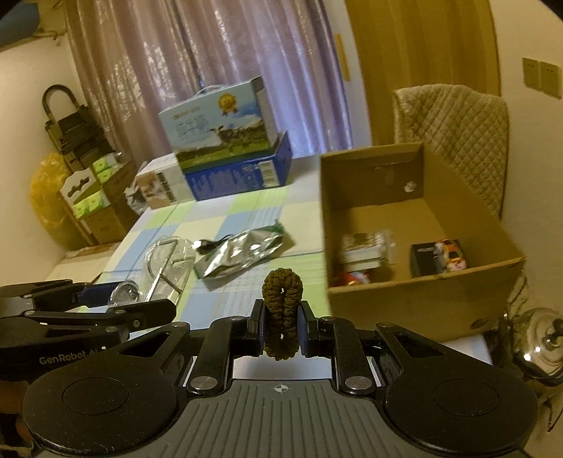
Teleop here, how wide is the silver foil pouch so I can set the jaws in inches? Close to 2.5 inches.
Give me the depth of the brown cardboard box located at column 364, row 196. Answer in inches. Roughly 20.4 inches from the viewpoint.
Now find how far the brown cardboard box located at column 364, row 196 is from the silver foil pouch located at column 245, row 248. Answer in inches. Close to 10.4 inches.
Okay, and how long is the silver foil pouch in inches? I'd say 7.2 inches.
